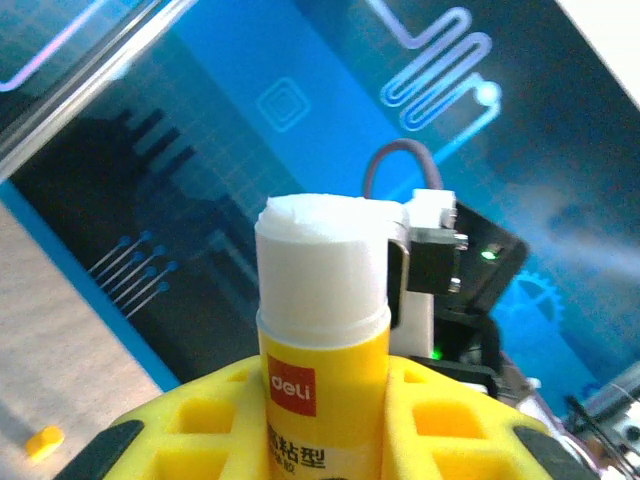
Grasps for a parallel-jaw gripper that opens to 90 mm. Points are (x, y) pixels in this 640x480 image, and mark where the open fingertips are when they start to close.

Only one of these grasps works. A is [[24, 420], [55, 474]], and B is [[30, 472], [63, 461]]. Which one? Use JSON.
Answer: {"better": "A", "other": "misses"}

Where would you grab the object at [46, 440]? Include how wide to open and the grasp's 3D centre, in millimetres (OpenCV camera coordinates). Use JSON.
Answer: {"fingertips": [[17, 448], [62, 447]], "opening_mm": 48, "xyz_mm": [-312, 232, 431]}

